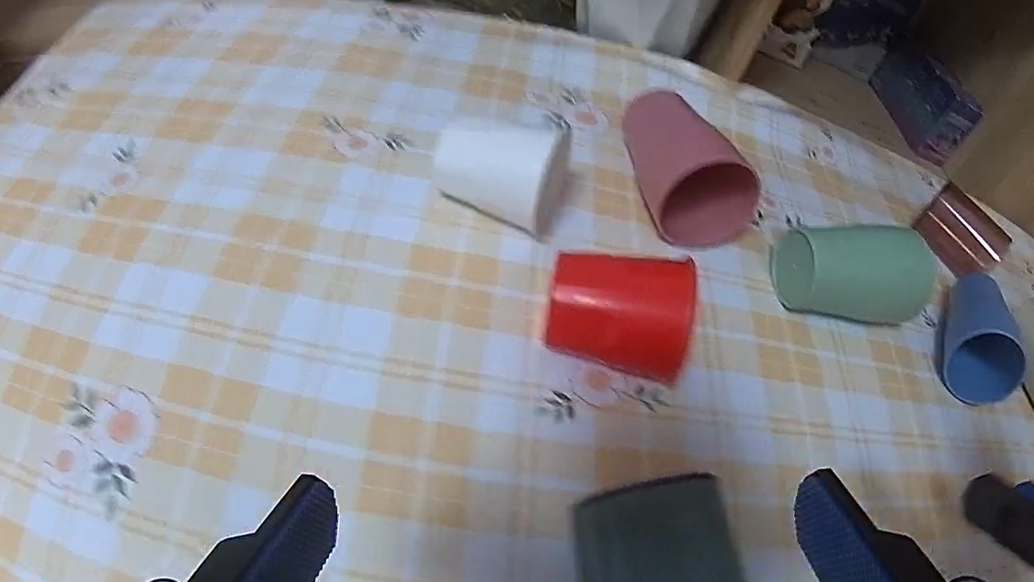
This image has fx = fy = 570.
[request] The arm sets a ruler down so it separates the copper cup located at column 960, row 231 from the red cup located at column 619, row 313. Which side of the ruler is the copper cup located at column 960, row 231 on in the image, left or right?
[reply] Right.
[request] To slide the light green cup located at column 856, row 273 toward the red cup located at column 619, row 313, which way should I push it, right or left, from the camera's view?
[reply] Left.
[request] If a line-scan sensor read this frame column by column starting from the right edge, which would it capture first, the white cup located at column 500, row 171 or the copper cup located at column 960, row 231?
[reply] The copper cup.
[request] If a visual-servo error is the light green cup located at column 856, row 273's pixel position minus the white cup located at column 500, row 171's, does the x part of that error point right or left?
[reply] Right.
